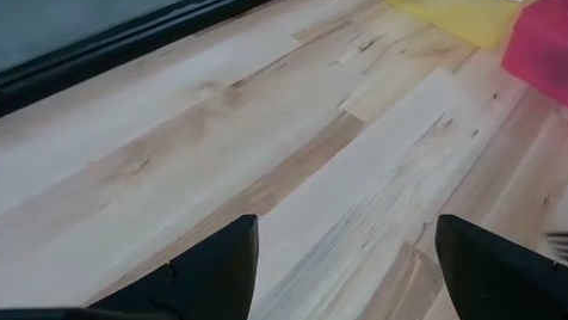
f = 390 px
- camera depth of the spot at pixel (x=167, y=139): 34 centimeters.
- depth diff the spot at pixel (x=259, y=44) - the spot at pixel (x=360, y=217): 14 centimeters.
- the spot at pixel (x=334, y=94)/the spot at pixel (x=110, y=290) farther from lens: The spot at pixel (x=334, y=94).
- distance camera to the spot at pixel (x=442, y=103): 40 centimeters.
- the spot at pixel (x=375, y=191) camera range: 32 centimeters.
